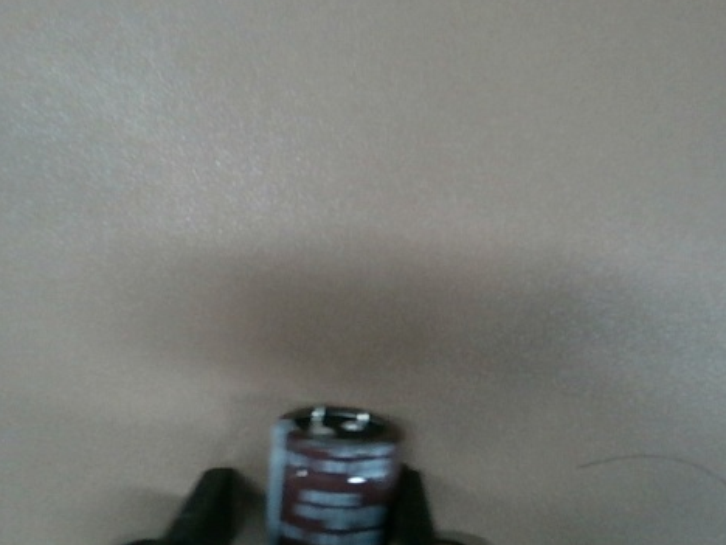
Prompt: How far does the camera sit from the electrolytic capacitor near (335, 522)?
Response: Maybe 13.0 cm.

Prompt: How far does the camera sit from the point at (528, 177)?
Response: Maybe 15.3 cm.

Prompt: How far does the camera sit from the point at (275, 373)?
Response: Maybe 15.2 cm.

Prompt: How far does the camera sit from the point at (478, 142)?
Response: Maybe 15.2 cm.

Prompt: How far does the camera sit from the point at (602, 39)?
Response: Maybe 15.2 cm.

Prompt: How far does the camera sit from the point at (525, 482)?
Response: Maybe 15.6 cm.

